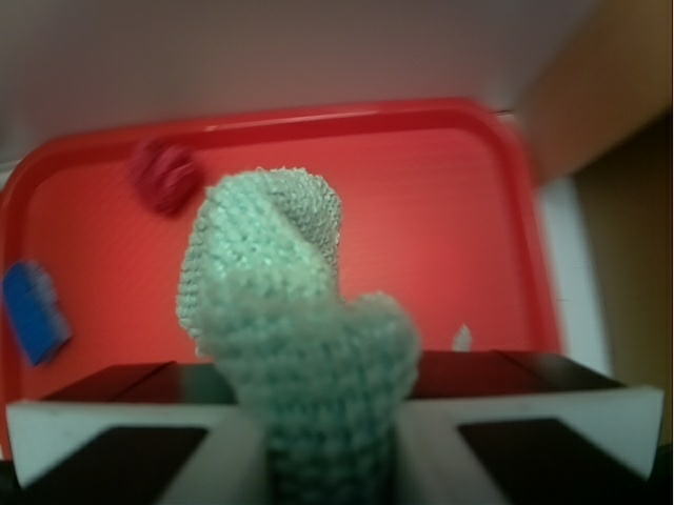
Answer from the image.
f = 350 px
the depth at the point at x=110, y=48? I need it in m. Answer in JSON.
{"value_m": 0.190}

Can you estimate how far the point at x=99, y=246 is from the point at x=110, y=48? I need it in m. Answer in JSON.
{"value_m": 0.143}

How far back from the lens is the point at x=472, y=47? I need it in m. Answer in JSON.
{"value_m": 0.214}

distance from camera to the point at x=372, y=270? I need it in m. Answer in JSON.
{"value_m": 0.257}

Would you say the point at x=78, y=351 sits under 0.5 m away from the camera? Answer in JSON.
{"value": true}

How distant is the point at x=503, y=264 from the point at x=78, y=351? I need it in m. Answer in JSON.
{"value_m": 0.327}

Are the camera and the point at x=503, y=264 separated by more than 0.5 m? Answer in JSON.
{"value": false}

